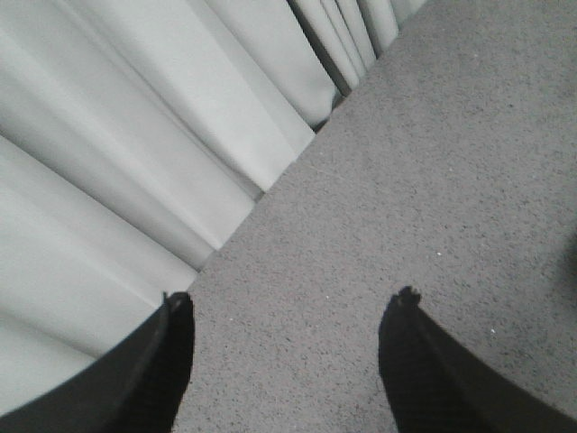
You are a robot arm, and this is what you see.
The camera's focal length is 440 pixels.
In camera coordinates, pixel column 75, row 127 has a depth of 45.5 centimetres.
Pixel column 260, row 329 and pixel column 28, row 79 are 35.3 centimetres apart.
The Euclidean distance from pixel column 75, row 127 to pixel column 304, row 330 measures 32.5 centimetres.
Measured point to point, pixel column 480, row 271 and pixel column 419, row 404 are 41.0 centimetres apart.
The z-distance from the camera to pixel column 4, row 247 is 44.2 centimetres.
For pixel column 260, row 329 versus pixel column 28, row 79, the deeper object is pixel column 260, row 329.
